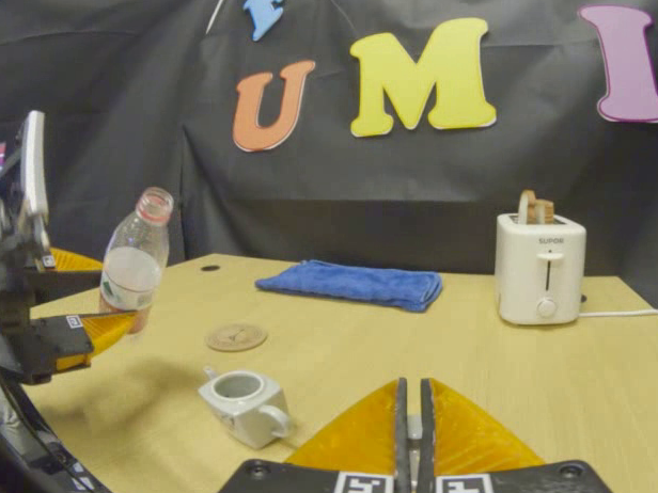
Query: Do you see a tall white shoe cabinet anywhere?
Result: No.
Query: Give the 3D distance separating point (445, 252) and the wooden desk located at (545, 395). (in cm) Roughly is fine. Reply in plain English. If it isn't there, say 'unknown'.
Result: The direct distance between point (445, 252) and the wooden desk located at (545, 395) works out to 48 centimetres.
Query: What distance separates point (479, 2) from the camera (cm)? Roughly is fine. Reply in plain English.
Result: From the viewpoint of this photo, point (479, 2) is 53 centimetres away.
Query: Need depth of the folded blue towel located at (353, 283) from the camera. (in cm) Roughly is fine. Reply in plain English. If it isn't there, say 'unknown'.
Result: The folded blue towel located at (353, 283) has a depth from the camera of 65 centimetres.
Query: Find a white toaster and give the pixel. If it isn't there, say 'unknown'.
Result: (541, 268)
